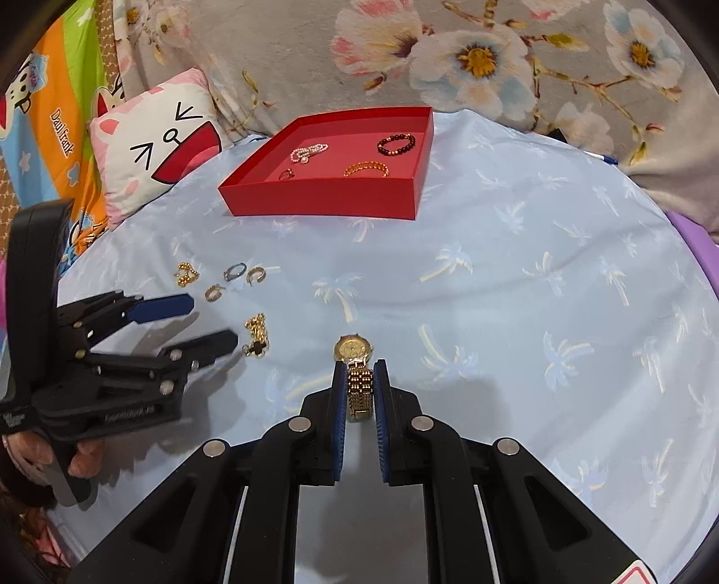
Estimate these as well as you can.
What distance separates point column 203, row 388 from the camera?
(1) 0.355 m
(2) 0.170 m
(2)
Between point column 442, row 265 and point column 566, row 432, which is further from where the shot was taken?
(1) point column 442, row 265
(2) point column 566, row 432
(1)
How far into the scene is point column 550, row 196, counting from the camera?
(1) 0.080 m
(2) 0.174 m
(3) 0.118 m
(4) 0.258 m
(4)
Between point column 348, row 499 and point column 222, row 242, which is at greater depth?
(1) point column 348, row 499
(2) point column 222, row 242
(2)
What distance is point column 193, row 161 from the camera at?
(1) 0.495 m
(2) 0.736 m
(3) 0.224 m
(4) 0.333 m
(1)
How far do you reckon point column 222, row 242 is from point column 193, row 161?
(1) 0.397 m
(2) 0.180 m
(3) 0.590 m
(4) 0.268 m
(1)
